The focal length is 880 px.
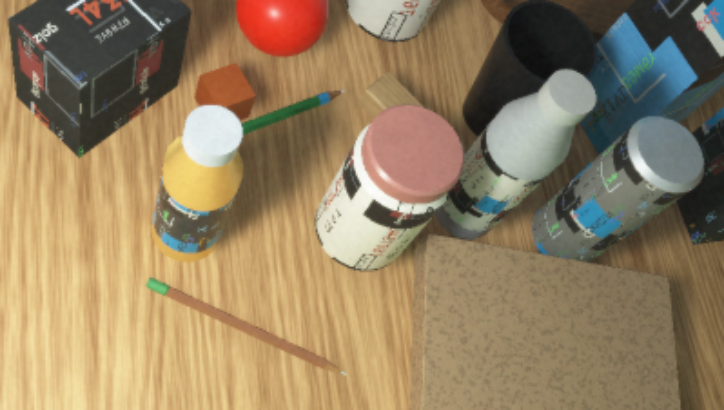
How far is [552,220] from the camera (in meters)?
0.617

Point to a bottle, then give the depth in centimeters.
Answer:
(198, 184), 47.4 centimeters

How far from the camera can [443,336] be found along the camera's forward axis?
565 mm

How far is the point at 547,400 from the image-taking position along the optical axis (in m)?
0.567

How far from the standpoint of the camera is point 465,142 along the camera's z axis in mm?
667

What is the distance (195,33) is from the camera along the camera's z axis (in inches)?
25.13

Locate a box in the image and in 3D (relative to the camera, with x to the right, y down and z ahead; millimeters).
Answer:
(543,361), at (120, 104, 578)

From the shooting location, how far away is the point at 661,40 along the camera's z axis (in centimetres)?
61.3

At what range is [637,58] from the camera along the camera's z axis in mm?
636

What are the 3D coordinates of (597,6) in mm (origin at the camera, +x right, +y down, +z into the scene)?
(201, -168, 766)

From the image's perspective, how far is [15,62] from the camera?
0.538 meters

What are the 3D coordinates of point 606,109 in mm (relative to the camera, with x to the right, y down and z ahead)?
(186, -71, 677)
